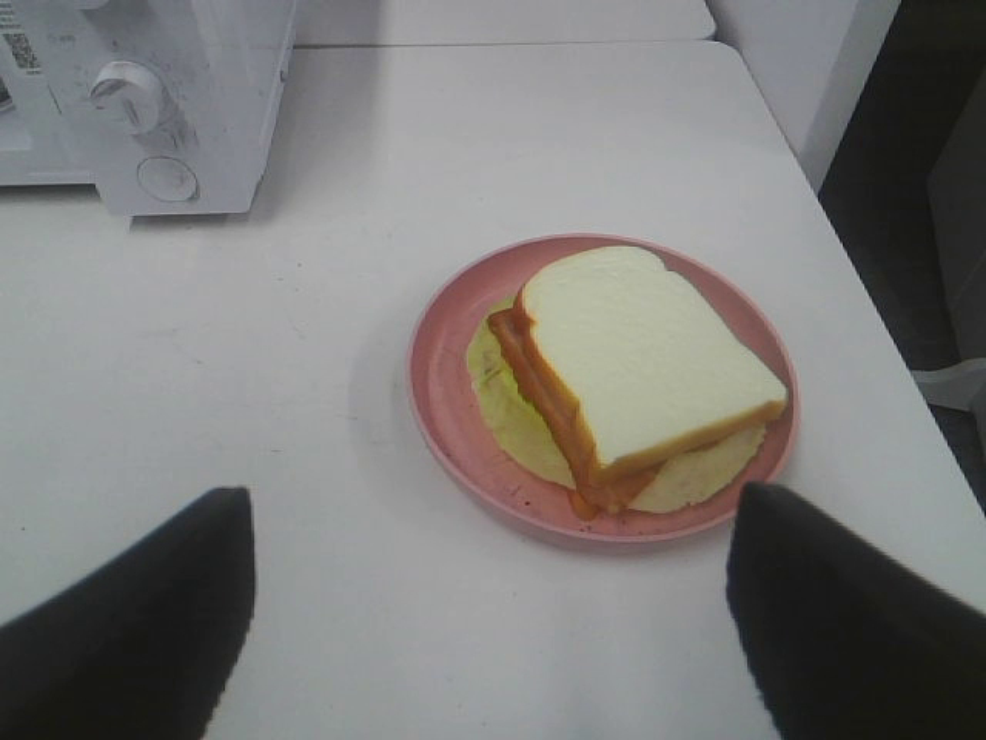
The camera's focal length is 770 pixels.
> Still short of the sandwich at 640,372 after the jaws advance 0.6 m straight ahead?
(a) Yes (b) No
b
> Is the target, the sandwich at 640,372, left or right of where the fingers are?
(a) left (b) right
b
